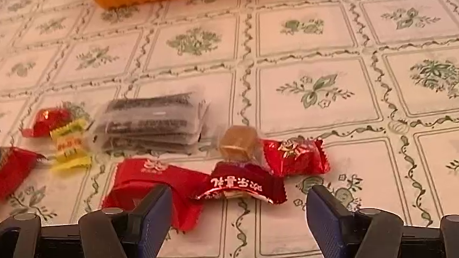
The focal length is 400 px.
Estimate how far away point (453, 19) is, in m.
0.33
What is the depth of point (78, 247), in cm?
8.1
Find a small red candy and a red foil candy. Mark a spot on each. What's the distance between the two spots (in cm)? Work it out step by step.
Small red candy: at (230, 180), depth: about 21.7 cm
Red foil candy: at (294, 156), depth: about 22.3 cm
Offset across the image: about 3.9 cm
Depth offset = 22.3 - 21.7 = 0.6 cm
Straight-line distance = sqrt(offset across the image^2 + depth offset^2) = sqrt(3.9^2 + 0.6^2) = 3.9 cm
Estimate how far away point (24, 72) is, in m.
0.39
